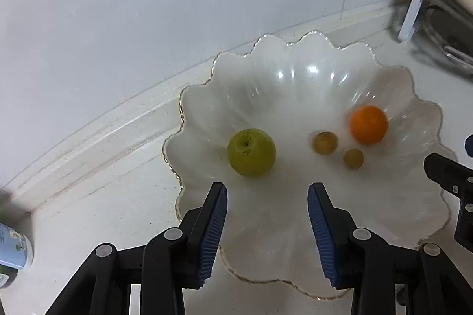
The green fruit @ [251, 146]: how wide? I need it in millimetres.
~46 millimetres.

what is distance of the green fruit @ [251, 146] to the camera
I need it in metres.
~0.222 metres.

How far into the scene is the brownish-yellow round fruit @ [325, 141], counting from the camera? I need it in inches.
~10.1 inches.

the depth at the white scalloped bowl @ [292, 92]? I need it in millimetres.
~303 millimetres.

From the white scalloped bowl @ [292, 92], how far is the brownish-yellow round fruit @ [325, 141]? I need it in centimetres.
~8.2 centimetres.

